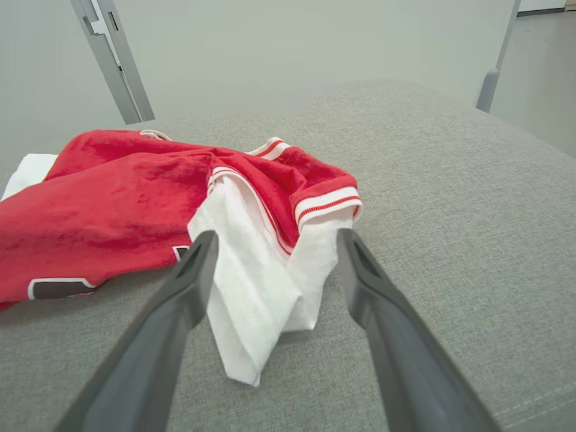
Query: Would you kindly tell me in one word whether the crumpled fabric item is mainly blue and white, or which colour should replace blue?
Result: Red
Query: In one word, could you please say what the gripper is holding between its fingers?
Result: Nothing
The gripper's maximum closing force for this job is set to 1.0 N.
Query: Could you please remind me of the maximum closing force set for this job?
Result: It is 1.0 N.
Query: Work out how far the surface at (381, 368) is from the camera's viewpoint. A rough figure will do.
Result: 7 cm
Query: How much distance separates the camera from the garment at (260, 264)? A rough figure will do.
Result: 16 cm
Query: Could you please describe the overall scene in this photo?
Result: A crumpled red and white garment with striped trim lies on a grey, textured surface. Two dark gripper fingers reach in from the bottom of the view, and a pale grey panel stands behind the surface.
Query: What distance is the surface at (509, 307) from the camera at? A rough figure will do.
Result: 18 cm
